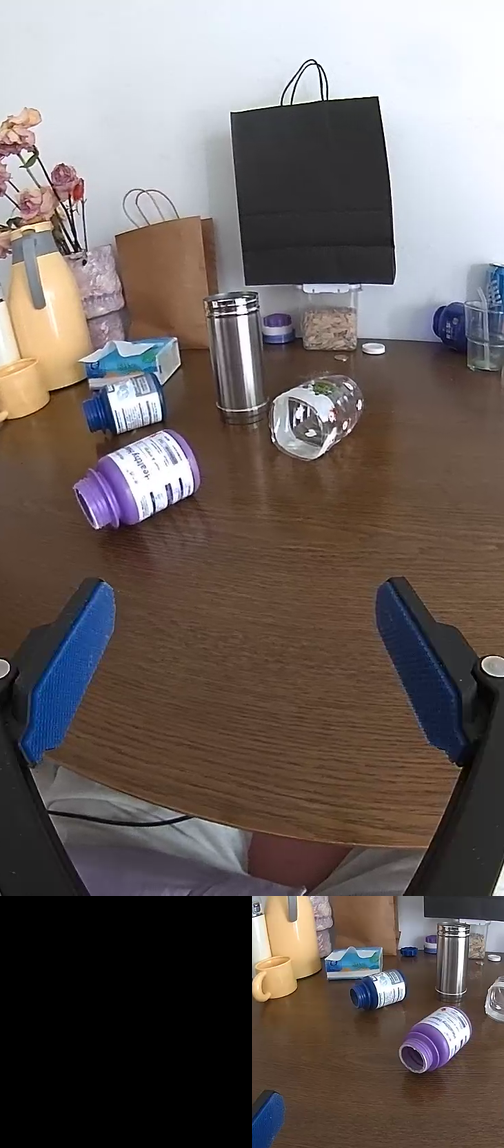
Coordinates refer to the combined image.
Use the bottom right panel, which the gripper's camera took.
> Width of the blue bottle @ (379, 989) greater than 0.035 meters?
Yes
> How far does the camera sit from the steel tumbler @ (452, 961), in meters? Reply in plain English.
The steel tumbler @ (452, 961) has a depth from the camera of 0.472 meters.
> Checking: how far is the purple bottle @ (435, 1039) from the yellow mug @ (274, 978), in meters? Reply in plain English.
The distance from the purple bottle @ (435, 1039) to the yellow mug @ (274, 978) is 0.400 meters.
